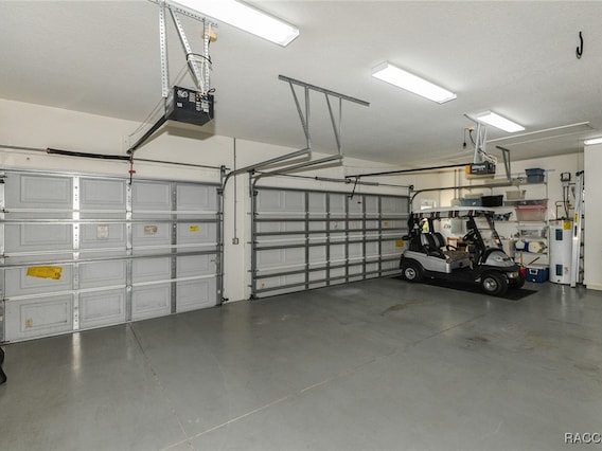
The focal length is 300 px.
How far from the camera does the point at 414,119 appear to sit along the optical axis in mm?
4703

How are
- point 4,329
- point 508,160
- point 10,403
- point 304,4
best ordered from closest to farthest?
point 304,4
point 10,403
point 4,329
point 508,160

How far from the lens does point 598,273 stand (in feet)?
20.2

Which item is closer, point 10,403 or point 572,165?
point 10,403

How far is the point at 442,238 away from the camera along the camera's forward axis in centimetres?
754

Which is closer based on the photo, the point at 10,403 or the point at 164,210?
the point at 10,403

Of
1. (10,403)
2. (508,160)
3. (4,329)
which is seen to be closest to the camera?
(10,403)

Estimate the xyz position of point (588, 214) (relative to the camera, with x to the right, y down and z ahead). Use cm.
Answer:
(603, -23, 623)

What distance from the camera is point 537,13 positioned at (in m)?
2.22

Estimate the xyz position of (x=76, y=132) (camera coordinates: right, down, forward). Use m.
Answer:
(-3.19, -1.32, 4.31)

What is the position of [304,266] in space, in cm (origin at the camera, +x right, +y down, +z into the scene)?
(9, 91, 669)

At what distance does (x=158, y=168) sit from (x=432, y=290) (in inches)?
232

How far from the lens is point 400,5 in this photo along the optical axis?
7.07 feet

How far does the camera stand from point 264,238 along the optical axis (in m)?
6.10

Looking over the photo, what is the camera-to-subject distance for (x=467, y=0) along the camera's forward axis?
2.10 m

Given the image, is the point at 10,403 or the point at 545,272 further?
the point at 545,272

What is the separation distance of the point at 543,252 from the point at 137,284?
915 centimetres

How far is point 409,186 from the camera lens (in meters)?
9.03

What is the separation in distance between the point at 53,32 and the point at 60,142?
219 cm

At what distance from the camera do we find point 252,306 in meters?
5.48

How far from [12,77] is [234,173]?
3000 millimetres

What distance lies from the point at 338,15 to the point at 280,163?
12.7 feet

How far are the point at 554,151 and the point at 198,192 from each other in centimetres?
801
